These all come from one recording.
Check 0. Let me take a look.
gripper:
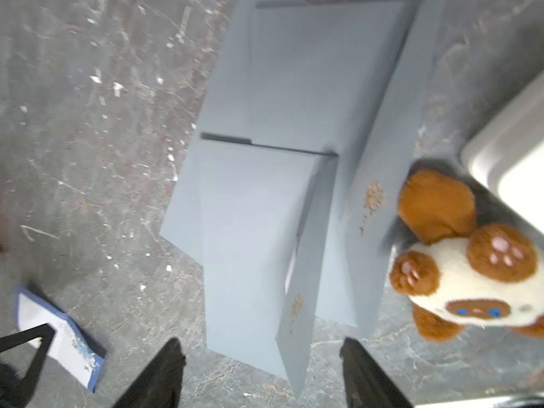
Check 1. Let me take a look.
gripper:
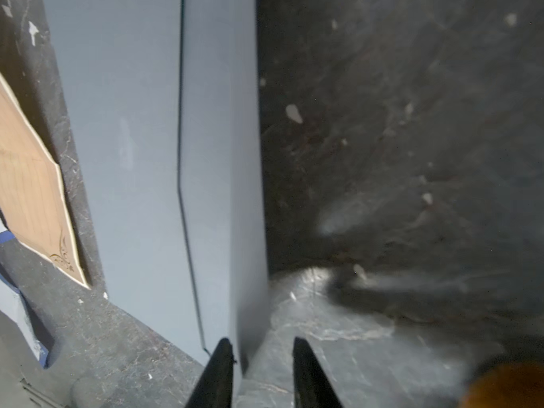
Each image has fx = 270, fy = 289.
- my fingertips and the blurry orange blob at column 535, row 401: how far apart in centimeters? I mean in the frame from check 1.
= 7.5
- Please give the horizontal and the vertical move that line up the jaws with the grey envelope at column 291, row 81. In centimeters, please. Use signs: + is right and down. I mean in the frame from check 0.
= [1.5, -7.2]
